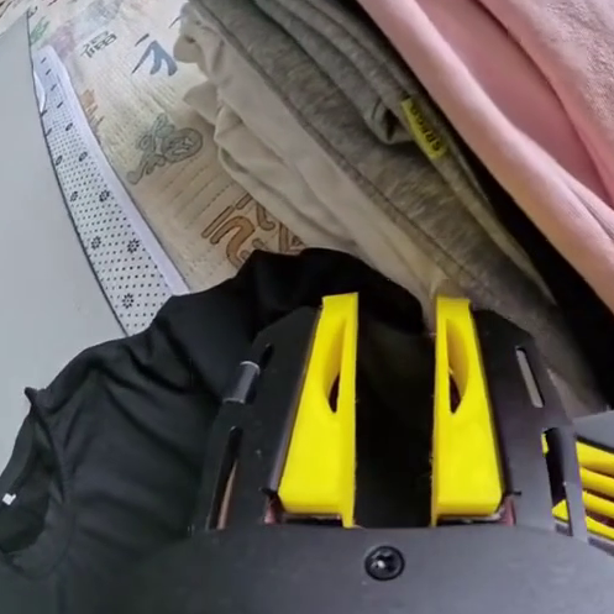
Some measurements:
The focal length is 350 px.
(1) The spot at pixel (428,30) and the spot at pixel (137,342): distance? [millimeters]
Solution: 241 millimeters.
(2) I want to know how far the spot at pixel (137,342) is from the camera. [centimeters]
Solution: 22.6 centimeters.
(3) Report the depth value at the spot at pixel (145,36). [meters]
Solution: 0.336 meters.
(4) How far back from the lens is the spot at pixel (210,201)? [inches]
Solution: 10.4 inches.
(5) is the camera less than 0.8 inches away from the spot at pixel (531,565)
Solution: No.
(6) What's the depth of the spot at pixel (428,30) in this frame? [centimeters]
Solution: 10.8 centimeters.
